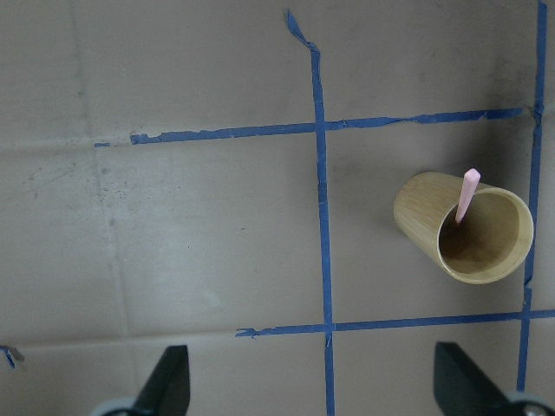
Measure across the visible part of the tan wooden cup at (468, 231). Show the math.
Physical span ≈ 13.8 cm
Opposite edges: (394, 211), (529, 248)
Span in the image = √((529 - 394)² + (248 - 211)²) = 140 px
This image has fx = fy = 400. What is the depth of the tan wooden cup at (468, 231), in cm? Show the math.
Depth = focal length × physical span / span in the image = 400 × 13.8 / 140 = 39.4 cm
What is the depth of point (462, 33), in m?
0.417
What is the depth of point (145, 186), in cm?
45.2
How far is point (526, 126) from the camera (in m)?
0.436
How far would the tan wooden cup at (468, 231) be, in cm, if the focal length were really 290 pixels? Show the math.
Depth = focal length × physical span / span in the image = 290 × 13.8 / 140 = 28.6 cm
